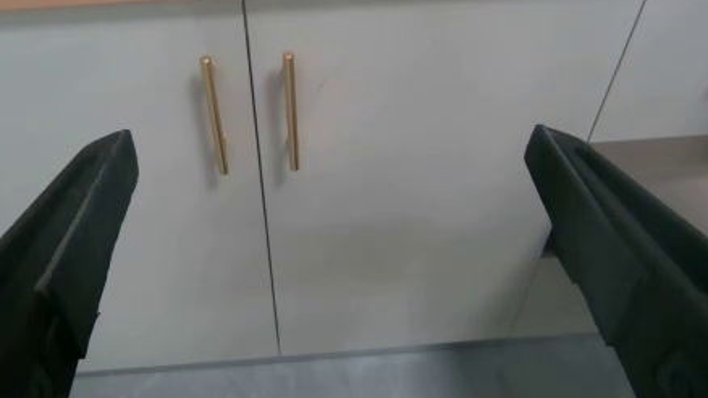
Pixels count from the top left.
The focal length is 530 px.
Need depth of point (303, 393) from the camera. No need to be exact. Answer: The depth is 102 cm.
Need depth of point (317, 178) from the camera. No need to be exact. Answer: The depth is 65 cm.
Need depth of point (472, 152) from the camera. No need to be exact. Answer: The depth is 67 cm.
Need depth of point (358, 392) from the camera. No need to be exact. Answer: The depth is 103 cm.
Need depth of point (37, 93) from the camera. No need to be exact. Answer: The depth is 48 cm.
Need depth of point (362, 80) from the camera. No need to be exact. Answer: The depth is 56 cm.
